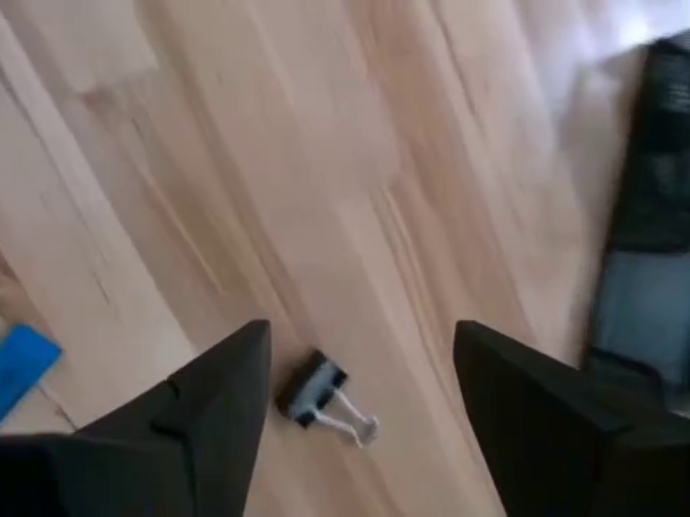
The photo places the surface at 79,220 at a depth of 18.4 centimetres.
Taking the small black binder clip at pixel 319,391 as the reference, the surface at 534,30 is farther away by 3.5 centimetres.
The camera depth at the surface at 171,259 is 19.8 centimetres.
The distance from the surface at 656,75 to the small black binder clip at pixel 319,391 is 27.3 centimetres.
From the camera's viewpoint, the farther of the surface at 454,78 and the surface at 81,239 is the surface at 454,78.
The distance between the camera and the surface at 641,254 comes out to 29.4 centimetres.
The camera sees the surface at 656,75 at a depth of 28.8 centimetres.
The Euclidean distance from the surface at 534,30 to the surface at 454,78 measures 5.7 centimetres.
